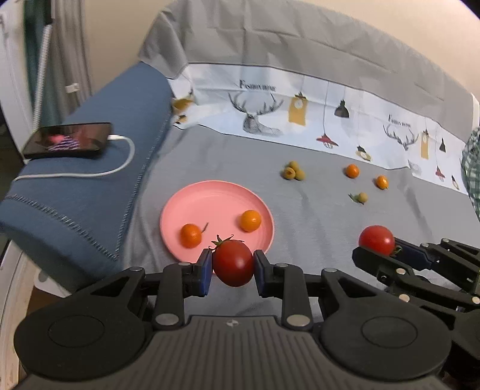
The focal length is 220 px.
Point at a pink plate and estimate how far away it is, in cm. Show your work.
Pixel: (215, 202)
Edge pixels: (160, 227), (269, 211)
Apparent span = √((269 - 160)² + (227 - 211)²) = 110 px
Actual span ≈ 20.0 cm
Distance = focal length × actual span / apparent span = 220 × 20.0 / 110 = 40.0 cm
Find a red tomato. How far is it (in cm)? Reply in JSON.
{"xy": [375, 237], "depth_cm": 15.0}
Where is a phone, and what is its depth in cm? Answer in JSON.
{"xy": [79, 140], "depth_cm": 26.9}
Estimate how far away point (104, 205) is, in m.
0.28
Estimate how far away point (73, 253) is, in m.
0.21
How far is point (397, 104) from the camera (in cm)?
65.8
